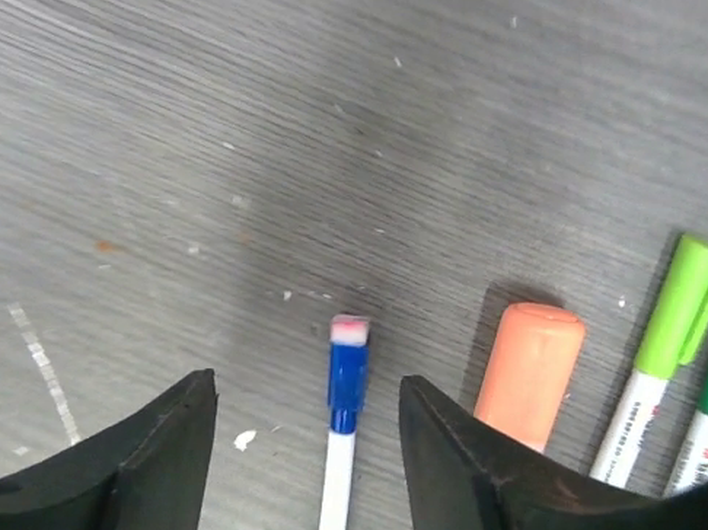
Q: How far should I advance the hand so its fingertips are level with the orange-capped highlighter?
A: 0.7 in.
Q: Q: lateral offset of the orange-capped highlighter from the end effector's fingertips.
A: Right by 2.6 in.
